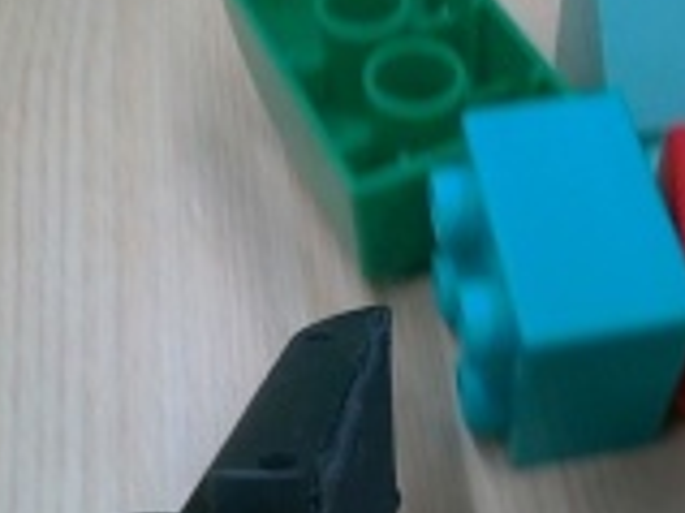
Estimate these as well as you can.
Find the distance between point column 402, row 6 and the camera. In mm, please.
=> The camera is 131 mm from point column 402, row 6.
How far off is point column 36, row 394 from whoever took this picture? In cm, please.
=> 12.9 cm from the camera.
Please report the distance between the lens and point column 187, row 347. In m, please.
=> I'd estimate 0.130 m.
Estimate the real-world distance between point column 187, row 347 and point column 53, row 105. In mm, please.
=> approx 51 mm
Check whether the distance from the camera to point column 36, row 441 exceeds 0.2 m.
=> no
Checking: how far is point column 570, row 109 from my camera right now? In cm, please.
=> It's 10.5 cm away.
